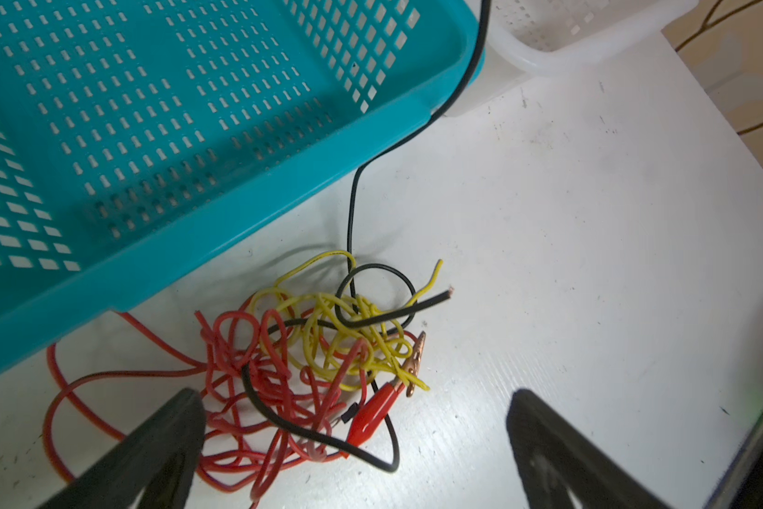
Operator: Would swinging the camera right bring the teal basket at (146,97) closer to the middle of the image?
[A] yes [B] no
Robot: [B] no
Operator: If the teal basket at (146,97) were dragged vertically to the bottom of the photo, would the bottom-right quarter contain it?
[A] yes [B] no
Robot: [B] no
